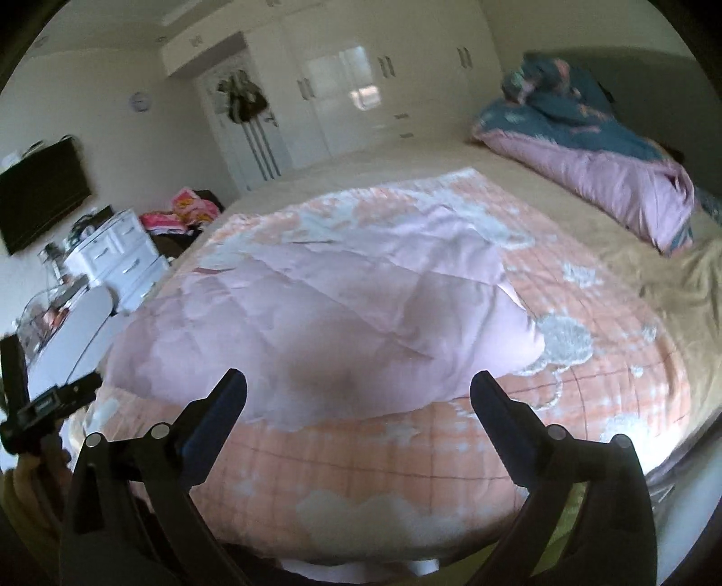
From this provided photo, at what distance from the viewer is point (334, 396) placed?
0.729ft

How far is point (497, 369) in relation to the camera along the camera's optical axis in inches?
7.17

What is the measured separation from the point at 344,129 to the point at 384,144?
1017mm

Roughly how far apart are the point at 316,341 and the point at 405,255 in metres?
0.13

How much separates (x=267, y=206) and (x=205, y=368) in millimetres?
980

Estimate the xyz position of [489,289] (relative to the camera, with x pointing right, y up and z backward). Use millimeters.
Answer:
(103, 5, -202)

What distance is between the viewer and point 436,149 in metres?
1.21

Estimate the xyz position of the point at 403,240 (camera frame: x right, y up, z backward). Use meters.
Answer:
(0.054, 0.068, -0.328)

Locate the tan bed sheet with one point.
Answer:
[677, 280]

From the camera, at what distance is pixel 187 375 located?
0.26 m

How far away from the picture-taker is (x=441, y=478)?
19.5 centimetres

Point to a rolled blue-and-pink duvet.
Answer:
[600,153]

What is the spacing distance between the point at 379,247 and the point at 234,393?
0.26 m

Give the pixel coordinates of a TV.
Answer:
(41, 194)

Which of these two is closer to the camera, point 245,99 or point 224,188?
point 245,99

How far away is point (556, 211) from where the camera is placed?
47.6 centimetres

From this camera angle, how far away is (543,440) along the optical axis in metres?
0.06

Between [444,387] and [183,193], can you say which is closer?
[444,387]

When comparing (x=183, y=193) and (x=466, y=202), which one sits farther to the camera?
(x=183, y=193)

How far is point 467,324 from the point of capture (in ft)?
0.63
